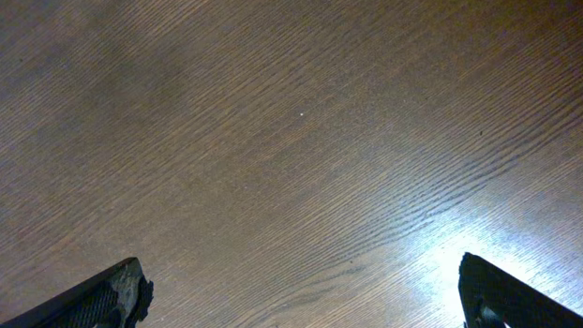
In camera coordinates, the surface at x=503, y=67 has a depth of 266 millimeters.
The z-distance from the camera to the surface at x=373, y=155 is 271 millimeters.
The camera is separated from the surface at x=33, y=72 by 263 millimeters.
The distance of the surface at x=33, y=72 from the surface at x=503, y=67 is about 413 millimeters.
The distance from the camera to the surface at x=156, y=268 is 279 millimeters.
The surface at x=48, y=272 is at a depth of 278 millimeters.
From where the picture was taken, the surface at x=60, y=188 is about 271 millimeters away.
